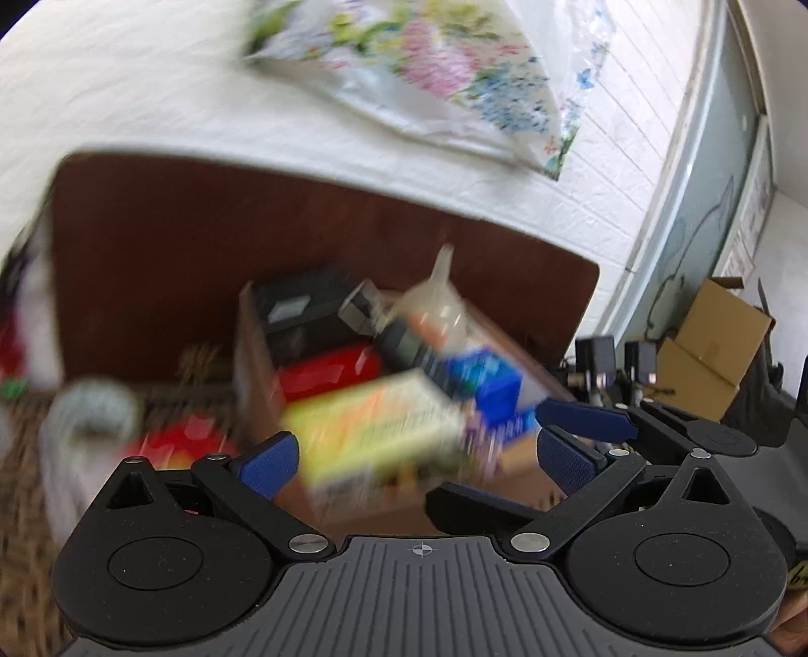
<question>Roughly where is the grey-white roll relative to the camera, in millimeters? Use x forward, y left, z up for the axes and give x, y, z.</question>
<answer>(237, 282, -54)</answer>
